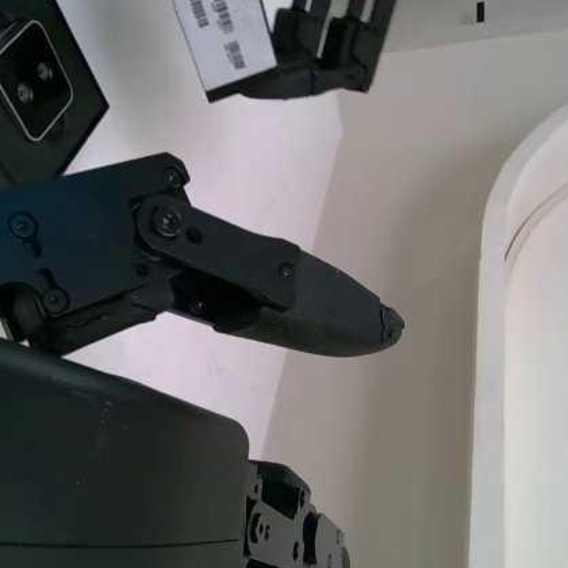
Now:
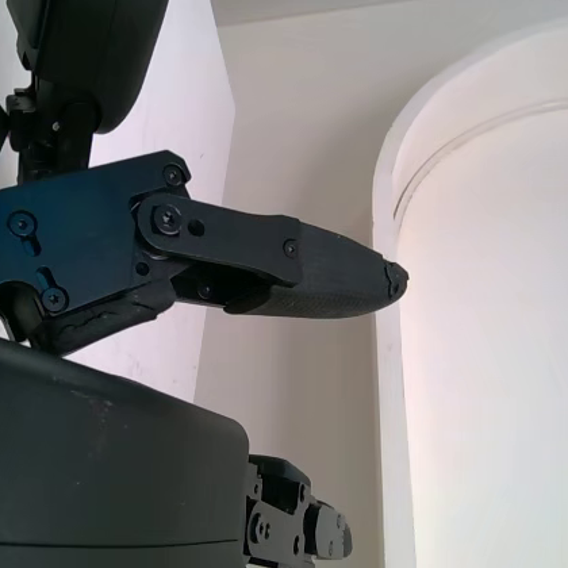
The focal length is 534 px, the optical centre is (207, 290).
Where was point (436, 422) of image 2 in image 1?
[541, 478]
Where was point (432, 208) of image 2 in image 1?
[552, 246]
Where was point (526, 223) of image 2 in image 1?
out of view
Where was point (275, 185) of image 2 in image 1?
[378, 213]
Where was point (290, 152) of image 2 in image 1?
[396, 180]
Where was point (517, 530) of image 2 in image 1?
out of view
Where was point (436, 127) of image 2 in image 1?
[562, 160]
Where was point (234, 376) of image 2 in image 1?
[318, 402]
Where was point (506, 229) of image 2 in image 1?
out of view
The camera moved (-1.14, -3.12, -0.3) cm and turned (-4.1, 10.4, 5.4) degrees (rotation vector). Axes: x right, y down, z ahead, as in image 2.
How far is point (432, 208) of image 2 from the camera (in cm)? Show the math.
Match in image 1: (552, 246)
Lens distortion: small
Corrected for the turn = (552, 246) rotated by (4.1, -10.4, -5.4) degrees = (424, 188)
Shift in y = 188 - 208 = -20 px
Pixels from centre = 188 - 290 = -102 px
Depth = (focal length * move down - pixels from centre * move ahead) / shift = (534 * (-3.12) - (-102) * (-0.3)) / (-20) = (-1666.08 - 30.6) / (-20) = -1696.68 / (-20) = 84.8 cm
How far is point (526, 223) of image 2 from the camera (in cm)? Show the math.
Match in image 1: out of view, so can't triangulate
Estimated depth ~ 79.0 cm
